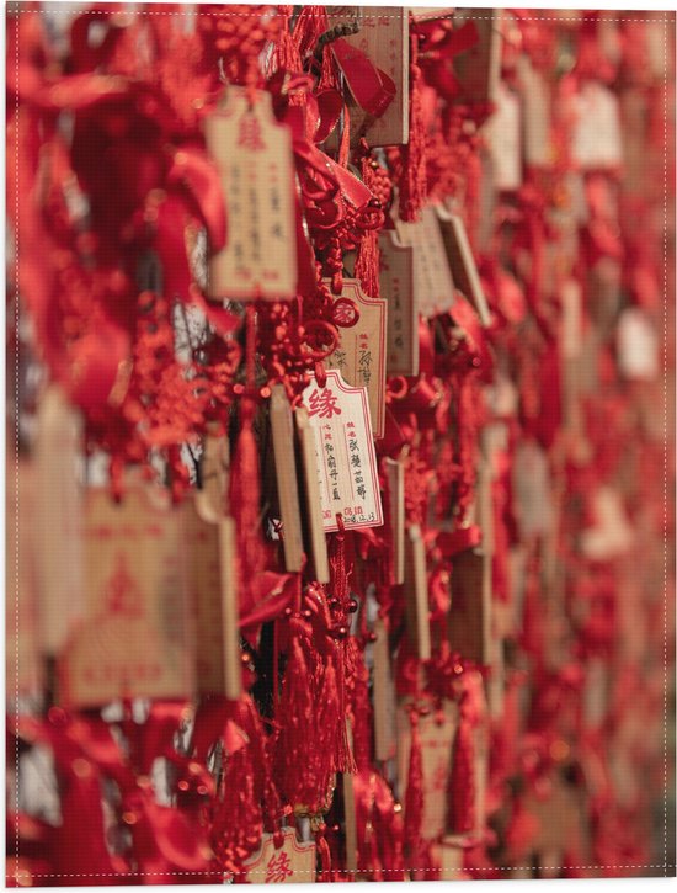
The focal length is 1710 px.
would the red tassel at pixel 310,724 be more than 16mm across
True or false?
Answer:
True
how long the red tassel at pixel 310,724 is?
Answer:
94mm
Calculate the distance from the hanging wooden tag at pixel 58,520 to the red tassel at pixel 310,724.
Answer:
165mm
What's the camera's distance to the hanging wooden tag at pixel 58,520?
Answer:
791mm
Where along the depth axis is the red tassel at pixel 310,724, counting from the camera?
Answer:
848mm
